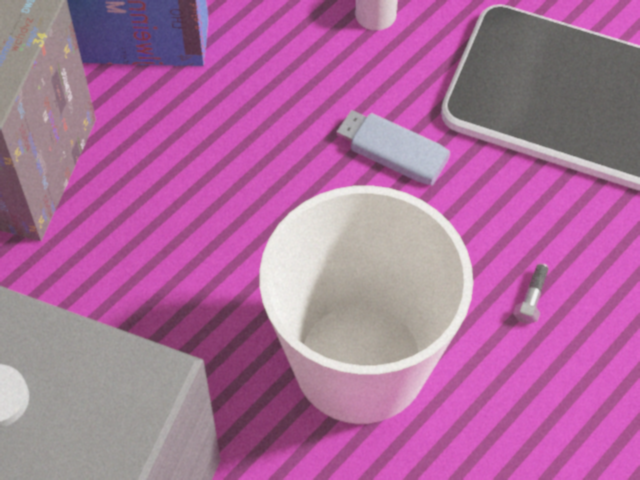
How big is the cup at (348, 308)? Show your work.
True size: about 9.0 cm
Edges: (300, 386), (416, 198)
Size in the image = sqrt((416 - 300)^2 + (386 - 198)^2) = 221 px
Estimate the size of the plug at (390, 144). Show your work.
True size: about 5.1 cm
Edges: (343, 122), (441, 168)
Size in the image = sqrt((441 - 343)^2 + (168 - 122)^2) = 108 px
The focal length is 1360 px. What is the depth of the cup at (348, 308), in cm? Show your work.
Depth = focal length * true size / size in the image = 1360 * 9.0 / 221 = 55.4 cm
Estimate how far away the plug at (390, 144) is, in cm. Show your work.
Depth = focal length * true size / size in the image = 1360 * 5.1 / 108 = 64.2 cm
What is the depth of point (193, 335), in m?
0.583
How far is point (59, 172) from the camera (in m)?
0.606
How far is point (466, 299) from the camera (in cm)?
50.5
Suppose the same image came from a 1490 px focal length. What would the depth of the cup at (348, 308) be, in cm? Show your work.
Depth = focal length * true size / size in the image = 1490 * 9.0 / 221 = 60.7 cm
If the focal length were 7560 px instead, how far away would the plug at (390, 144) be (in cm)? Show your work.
Depth = focal length * true size / size in the image = 7560 * 5.1 / 108 = 357.0 cm
